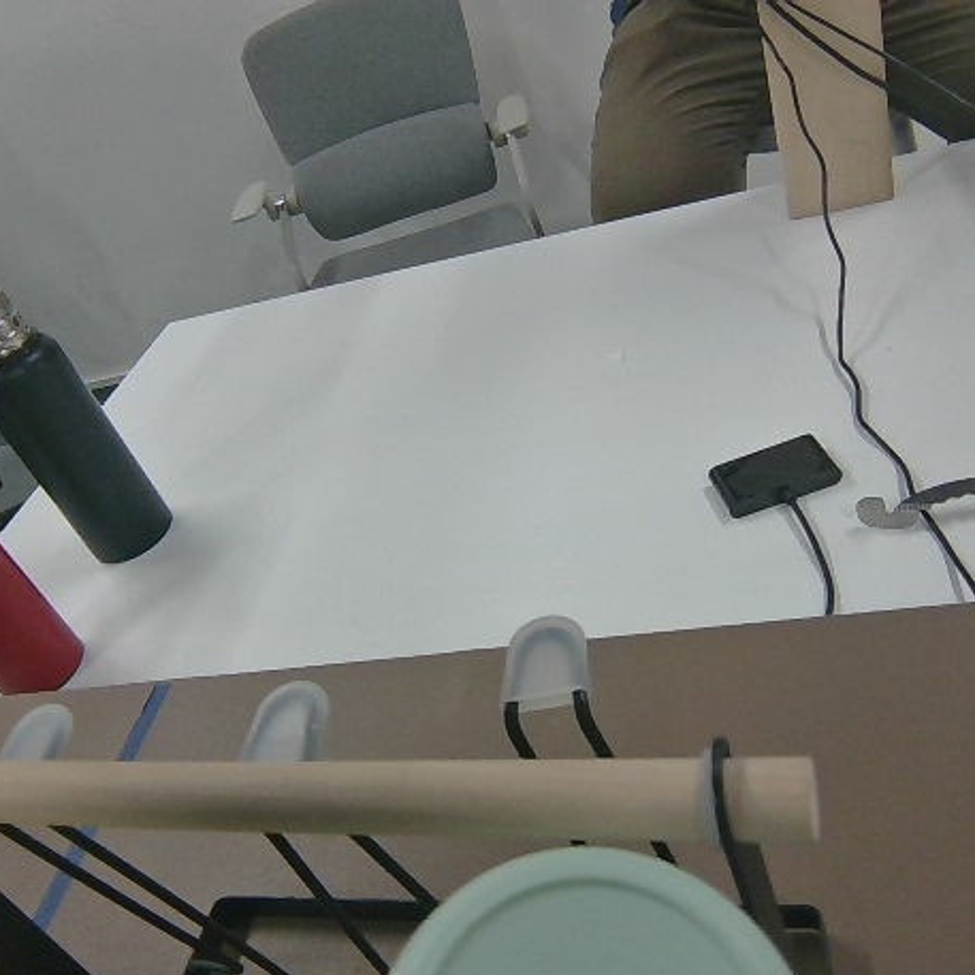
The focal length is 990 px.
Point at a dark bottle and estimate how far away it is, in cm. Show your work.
Position in the image: (16, 372)
Opposite edges: (18, 451), (92, 397)
Size in the image = sqrt((92 - 18)^2 + (451 - 397)^2) = 92 px
Physical size ≈ 6.7 cm
Distance = focal length * physical size / size in the image = 990 * 6.7 / 92 = 72.1 cm
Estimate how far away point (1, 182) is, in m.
2.44
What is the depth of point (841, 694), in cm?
38.7
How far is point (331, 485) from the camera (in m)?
0.81
